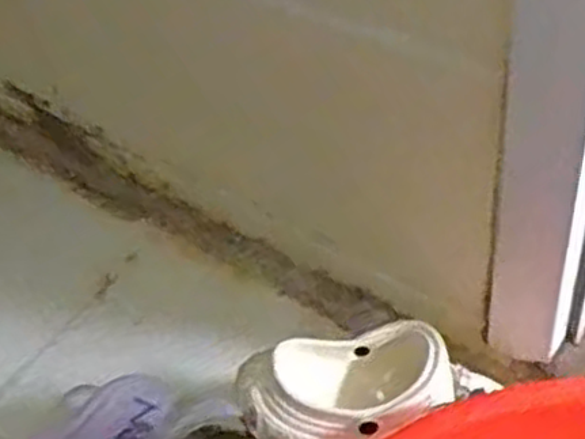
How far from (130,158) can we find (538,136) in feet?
2.00

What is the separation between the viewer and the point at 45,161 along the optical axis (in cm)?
119.6

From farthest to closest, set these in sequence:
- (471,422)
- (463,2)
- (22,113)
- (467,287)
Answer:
(22,113)
(467,287)
(463,2)
(471,422)

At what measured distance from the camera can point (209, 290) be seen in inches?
41.89

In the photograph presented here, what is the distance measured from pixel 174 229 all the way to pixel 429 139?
0.32 meters

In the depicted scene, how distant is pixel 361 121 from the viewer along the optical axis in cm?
104.6

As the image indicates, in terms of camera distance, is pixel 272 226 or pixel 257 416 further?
pixel 272 226

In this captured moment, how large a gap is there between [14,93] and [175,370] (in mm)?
446

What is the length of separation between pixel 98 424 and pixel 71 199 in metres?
0.52

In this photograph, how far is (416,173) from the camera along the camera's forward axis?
1.07 m

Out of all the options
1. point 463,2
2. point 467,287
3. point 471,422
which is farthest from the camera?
point 467,287

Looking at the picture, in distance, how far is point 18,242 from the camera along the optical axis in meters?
1.17

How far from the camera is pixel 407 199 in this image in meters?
1.08

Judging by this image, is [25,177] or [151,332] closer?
[151,332]

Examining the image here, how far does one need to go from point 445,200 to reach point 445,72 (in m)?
0.15

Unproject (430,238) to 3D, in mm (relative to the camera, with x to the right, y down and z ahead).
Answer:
(164, 23, 1090)

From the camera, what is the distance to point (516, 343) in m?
0.85

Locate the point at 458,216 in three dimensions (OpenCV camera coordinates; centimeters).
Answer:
(19.3, -0.3, 107.2)

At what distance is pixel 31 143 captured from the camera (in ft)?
3.97

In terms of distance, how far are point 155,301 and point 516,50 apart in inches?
22.42

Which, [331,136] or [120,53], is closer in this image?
[331,136]

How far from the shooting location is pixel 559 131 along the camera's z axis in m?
0.66

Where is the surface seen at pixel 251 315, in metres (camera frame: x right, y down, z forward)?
(-0.044, 0.105, 1.005)
